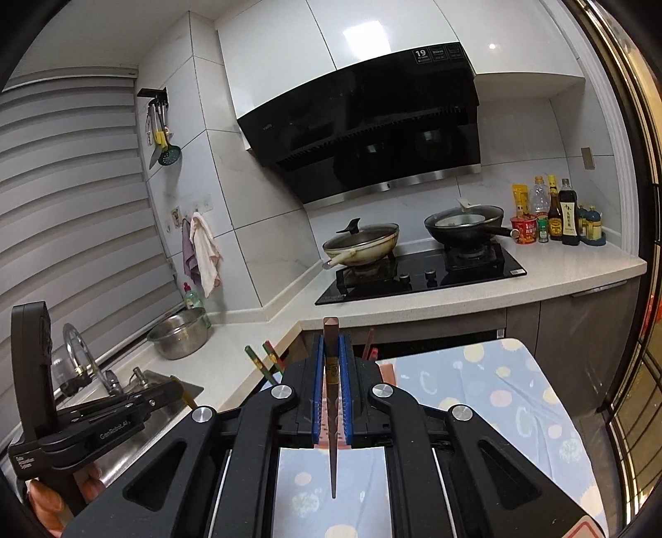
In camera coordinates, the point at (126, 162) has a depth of 804 millimetres.
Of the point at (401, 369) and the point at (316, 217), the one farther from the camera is the point at (316, 217).
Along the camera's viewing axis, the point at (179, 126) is 754 millimetres out.
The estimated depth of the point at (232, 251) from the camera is 870 millimetres.
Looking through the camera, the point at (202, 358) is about 765 millimetres away.
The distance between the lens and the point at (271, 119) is 821 millimetres.
